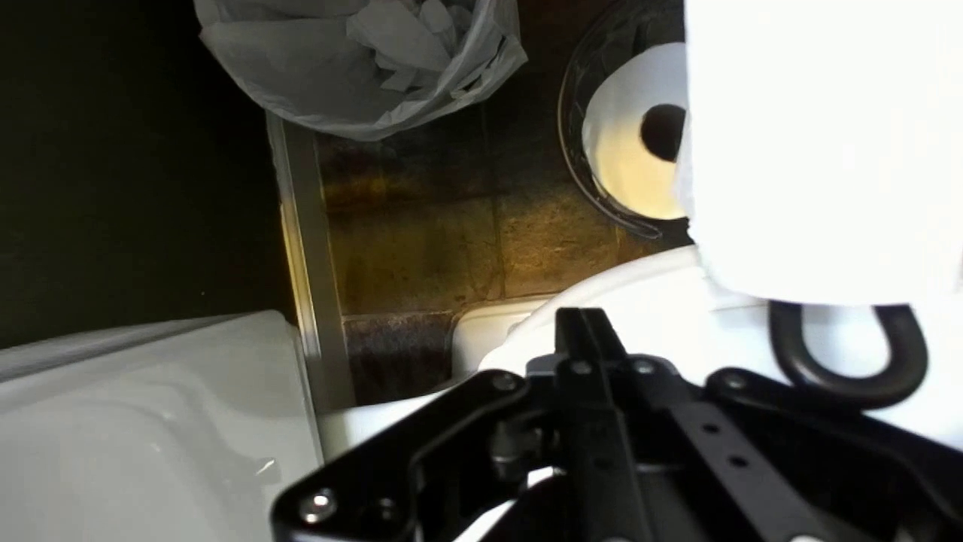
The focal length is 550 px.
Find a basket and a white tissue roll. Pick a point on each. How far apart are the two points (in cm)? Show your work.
Basket: at (633, 31), depth: about 41.0 cm
White tissue roll: at (633, 174), depth: about 44.3 cm
Offset across the image: about 10.1 cm
Depth offset = 44.3 - 41.0 = 3.3 cm
Straight-line distance = sqrt(offset across the image^2 + depth offset^2) = sqrt(10.1^2 + 3.3^2) = 10.6 cm
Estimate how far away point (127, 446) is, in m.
0.257
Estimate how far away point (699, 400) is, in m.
0.108
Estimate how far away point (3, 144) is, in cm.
39.4
